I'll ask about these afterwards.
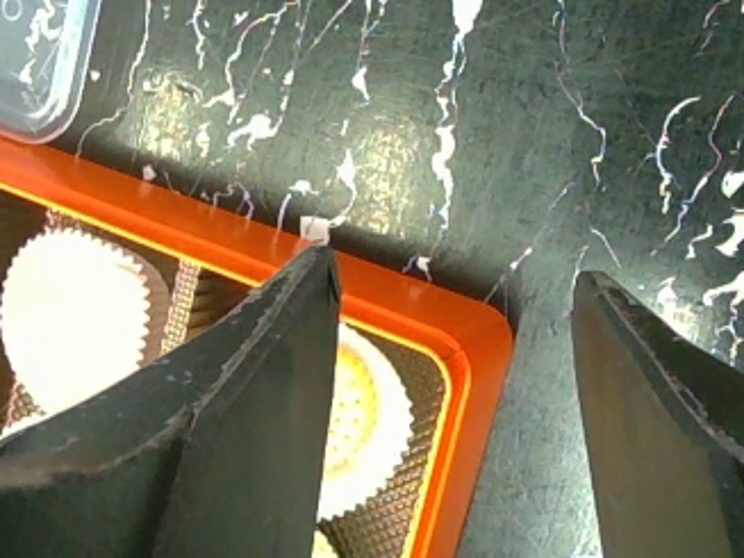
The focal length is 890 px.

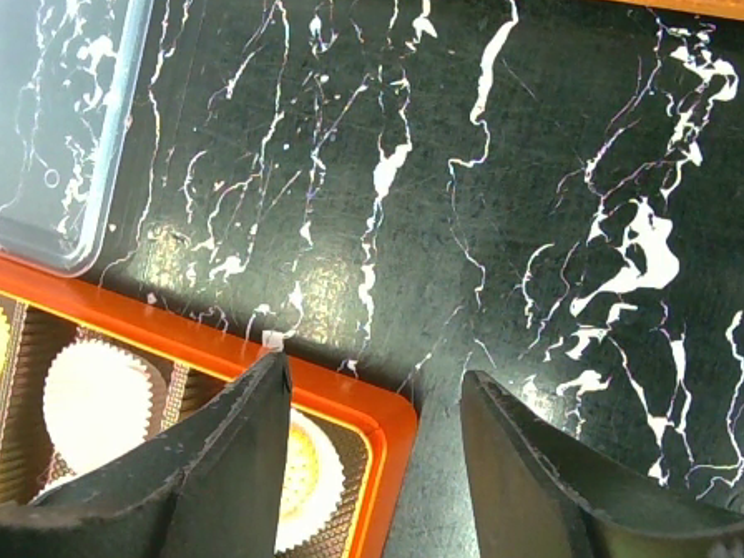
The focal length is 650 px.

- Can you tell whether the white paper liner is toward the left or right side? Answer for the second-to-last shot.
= left
